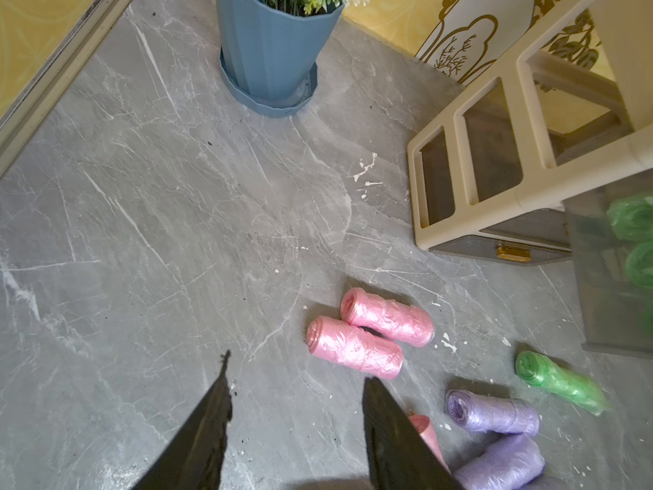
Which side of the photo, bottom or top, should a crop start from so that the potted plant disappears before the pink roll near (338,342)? top
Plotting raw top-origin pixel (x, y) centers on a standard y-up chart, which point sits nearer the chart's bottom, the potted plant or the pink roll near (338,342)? the potted plant
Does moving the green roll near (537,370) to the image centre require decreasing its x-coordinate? yes
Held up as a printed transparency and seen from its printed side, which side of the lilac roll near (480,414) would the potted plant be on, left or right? left
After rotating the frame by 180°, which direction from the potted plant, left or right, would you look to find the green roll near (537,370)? left
